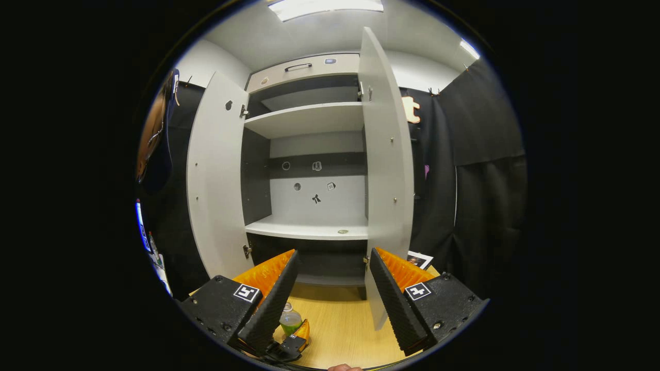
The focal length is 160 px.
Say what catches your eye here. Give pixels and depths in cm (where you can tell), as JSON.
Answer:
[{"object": "bottle", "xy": [290, 320]}, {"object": "cabinet shelf", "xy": [309, 229], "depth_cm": 54.7}]

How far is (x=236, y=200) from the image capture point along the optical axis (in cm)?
51.3

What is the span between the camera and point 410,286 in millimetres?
69

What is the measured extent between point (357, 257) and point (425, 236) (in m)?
0.652

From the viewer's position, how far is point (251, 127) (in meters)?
0.522

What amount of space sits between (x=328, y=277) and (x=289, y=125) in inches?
27.29

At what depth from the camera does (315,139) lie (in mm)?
711

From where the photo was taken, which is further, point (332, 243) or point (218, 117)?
point (332, 243)

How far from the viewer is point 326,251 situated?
73.1 centimetres

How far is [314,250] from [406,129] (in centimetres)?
73.1

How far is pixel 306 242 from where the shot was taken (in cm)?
74.6

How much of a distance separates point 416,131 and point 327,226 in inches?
35.15

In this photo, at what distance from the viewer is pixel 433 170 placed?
34.49 inches

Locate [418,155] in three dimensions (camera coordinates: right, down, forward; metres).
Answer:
(0.574, -0.315, 0.857)

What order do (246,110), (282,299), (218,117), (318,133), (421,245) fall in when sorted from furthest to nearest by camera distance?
(421,245)
(318,133)
(246,110)
(218,117)
(282,299)

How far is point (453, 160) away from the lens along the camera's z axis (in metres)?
0.825

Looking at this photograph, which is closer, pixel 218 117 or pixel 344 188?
pixel 218 117

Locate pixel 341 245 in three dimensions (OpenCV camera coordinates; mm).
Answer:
(54, 258, 725)
